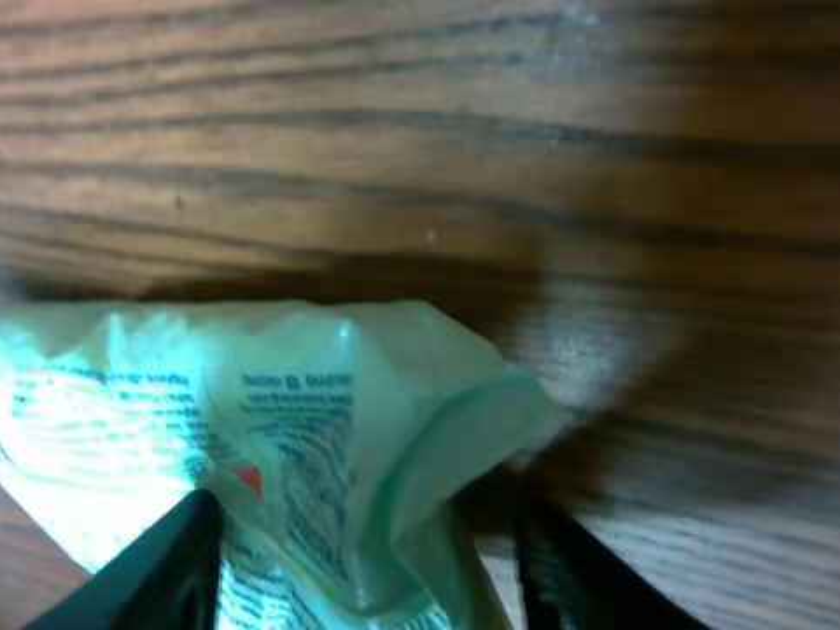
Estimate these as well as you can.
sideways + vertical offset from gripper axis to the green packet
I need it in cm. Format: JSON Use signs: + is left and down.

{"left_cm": 0.7, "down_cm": -2.7}

